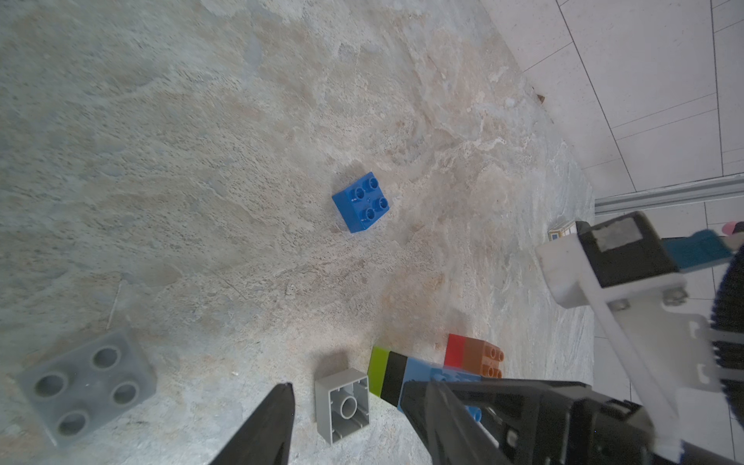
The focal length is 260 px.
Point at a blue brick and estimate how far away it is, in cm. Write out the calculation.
Pixel: (360, 202)
Edges: (342, 216), (381, 191)
Size in the image = √((381 - 342)² + (216 - 191)²) = 46 px
Actual size ≈ 3.5 cm
Distance from the camera = focal length × actual size / size in the image = 260 × 3.5 / 46 = 19.8 cm
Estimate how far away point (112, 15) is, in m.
0.13
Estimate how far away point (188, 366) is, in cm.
13.4
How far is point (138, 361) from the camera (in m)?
0.11
